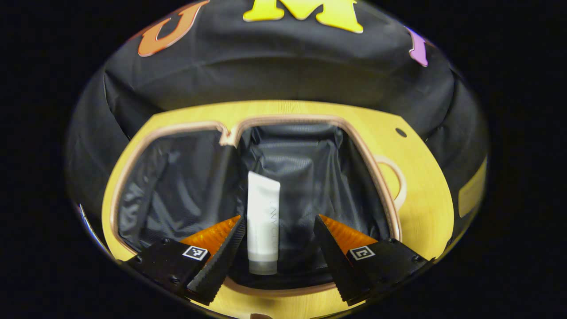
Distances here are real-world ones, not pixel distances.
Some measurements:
### how far apart the spot at column 217, row 206 and the spot at column 294, row 227
11 centimeters

### What's the distance to the spot at column 217, row 206 from the camera position?
14 centimeters

### What's the camera's distance to the spot at column 363, row 205?
18 centimeters

### What's the z-distance of the spot at column 200, row 176 from the camera?
18 centimeters

### Can you tell if the spot at column 260, row 135 is closer to the camera than the spot at column 294, row 227? Yes or no?
no

